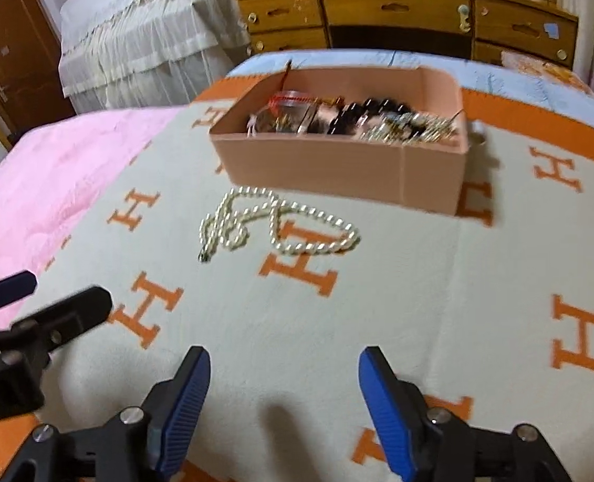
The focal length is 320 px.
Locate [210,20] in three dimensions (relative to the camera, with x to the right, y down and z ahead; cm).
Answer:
(-33.0, -89.7, 103.7)

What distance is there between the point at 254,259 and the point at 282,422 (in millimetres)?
98

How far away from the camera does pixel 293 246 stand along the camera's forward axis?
191 millimetres

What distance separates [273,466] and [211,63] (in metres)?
1.37

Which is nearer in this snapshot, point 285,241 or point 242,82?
point 285,241

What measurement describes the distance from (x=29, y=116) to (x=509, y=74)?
340.3 cm

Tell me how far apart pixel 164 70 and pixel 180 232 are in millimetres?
1414

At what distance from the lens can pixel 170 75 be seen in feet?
4.21

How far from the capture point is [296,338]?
6.17 inches

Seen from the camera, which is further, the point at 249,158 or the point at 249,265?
the point at 249,158

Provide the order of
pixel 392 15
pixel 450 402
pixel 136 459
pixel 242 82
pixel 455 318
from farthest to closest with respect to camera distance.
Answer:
pixel 392 15, pixel 242 82, pixel 455 318, pixel 450 402, pixel 136 459

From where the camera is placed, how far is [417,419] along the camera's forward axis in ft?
0.23

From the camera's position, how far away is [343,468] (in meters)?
0.11

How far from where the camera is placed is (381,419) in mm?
86

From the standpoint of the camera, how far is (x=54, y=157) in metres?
0.82

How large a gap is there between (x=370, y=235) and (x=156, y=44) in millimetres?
1473

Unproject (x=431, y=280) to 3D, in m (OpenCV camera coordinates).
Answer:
(0.073, 0.020, 0.162)

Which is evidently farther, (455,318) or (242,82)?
(242,82)

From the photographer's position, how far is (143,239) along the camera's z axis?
232 mm

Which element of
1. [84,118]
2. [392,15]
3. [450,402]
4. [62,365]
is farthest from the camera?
[84,118]

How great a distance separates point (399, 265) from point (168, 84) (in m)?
1.54

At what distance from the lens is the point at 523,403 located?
0.355 feet

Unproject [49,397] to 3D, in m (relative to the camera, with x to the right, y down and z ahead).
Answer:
(-0.174, 0.106, 0.155)
